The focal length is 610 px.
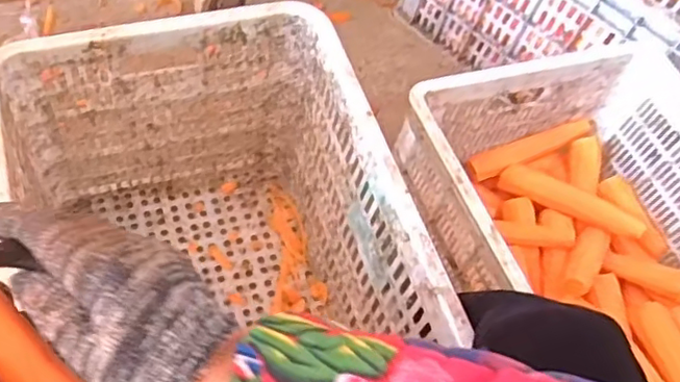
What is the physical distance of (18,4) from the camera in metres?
1.16

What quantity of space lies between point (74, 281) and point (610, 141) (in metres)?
0.92

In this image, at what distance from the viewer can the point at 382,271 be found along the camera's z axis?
0.71 metres

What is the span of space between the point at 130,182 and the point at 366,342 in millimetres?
758

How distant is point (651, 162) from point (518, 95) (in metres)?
0.21

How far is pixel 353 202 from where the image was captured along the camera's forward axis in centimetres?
76.8

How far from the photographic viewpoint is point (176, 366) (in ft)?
0.83

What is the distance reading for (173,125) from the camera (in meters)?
0.88

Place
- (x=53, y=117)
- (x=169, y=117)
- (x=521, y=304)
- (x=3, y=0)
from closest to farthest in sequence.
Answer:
(x=521, y=304), (x=53, y=117), (x=169, y=117), (x=3, y=0)

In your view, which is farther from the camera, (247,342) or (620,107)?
(620,107)

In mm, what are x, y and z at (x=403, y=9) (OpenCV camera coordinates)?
(107, -346, 1305)

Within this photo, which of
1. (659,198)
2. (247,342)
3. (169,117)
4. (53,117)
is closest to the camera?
(247,342)

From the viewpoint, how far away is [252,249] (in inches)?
36.98

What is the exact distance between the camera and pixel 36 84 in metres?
0.73

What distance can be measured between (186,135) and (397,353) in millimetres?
707

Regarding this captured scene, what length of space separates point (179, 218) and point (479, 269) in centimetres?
45.3

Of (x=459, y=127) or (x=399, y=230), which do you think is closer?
(x=399, y=230)

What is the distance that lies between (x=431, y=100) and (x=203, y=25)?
1.016 ft

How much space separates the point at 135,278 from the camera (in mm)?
256

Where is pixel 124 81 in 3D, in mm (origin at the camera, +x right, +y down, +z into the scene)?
(-282, -143, 779)

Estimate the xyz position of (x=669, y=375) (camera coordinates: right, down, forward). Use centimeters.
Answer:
(38.6, 22.9, 81.9)

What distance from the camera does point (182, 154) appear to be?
0.94m
